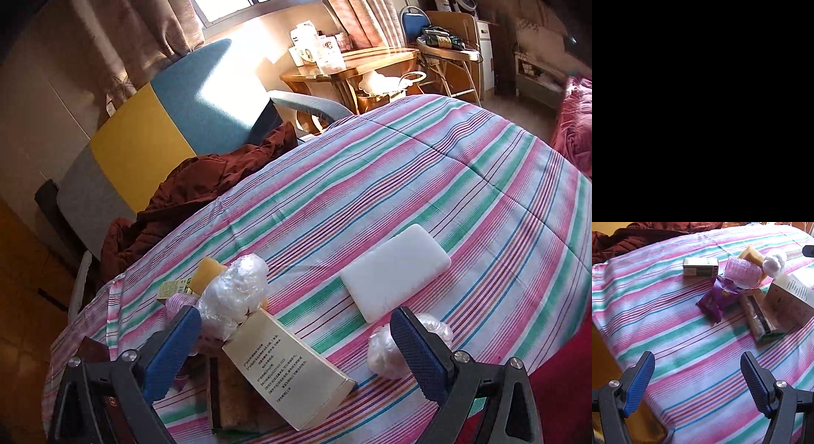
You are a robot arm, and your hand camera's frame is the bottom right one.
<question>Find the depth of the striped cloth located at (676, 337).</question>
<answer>roughly 22.7cm</answer>
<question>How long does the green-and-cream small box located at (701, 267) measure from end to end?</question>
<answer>roughly 7.1cm</answer>
